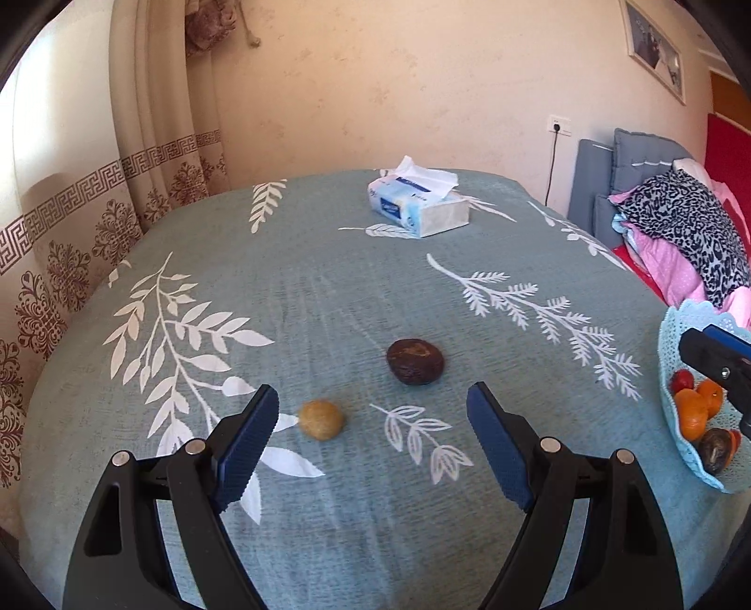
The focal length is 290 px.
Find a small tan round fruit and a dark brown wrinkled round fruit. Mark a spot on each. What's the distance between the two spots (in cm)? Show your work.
Small tan round fruit: pixel (322, 419), depth ≈ 16.3 cm
Dark brown wrinkled round fruit: pixel (416, 362), depth ≈ 19.3 cm
Gap across the image ≈ 6.7 cm
Depth gap = 19.3 - 16.3 = 3.0 cm
Total distance = √(gap across the image² + depth gap²) = √(6.7² + 3.0²) = 7.3 cm
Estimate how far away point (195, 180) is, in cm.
62.5
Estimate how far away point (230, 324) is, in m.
0.252
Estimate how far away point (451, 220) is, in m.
0.368
